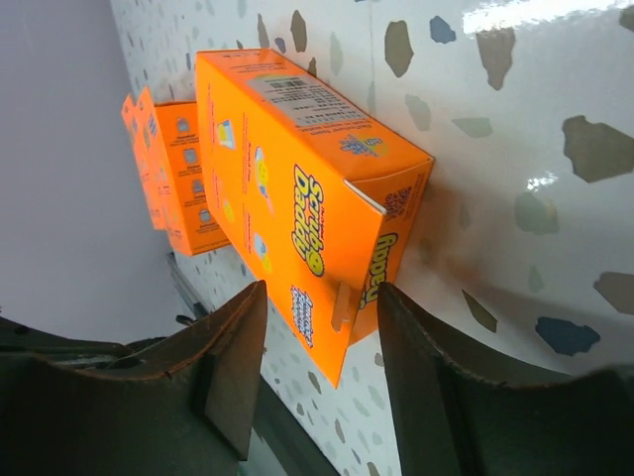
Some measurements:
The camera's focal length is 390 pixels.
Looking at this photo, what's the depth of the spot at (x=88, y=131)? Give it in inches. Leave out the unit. 25.3
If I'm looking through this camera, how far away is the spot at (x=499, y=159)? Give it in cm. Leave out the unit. 12.1
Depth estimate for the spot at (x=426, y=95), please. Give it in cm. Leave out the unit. 13.7
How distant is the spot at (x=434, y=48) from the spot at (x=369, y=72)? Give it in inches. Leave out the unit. 1.4
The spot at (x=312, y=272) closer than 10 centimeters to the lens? No
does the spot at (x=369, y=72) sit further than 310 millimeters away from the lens No
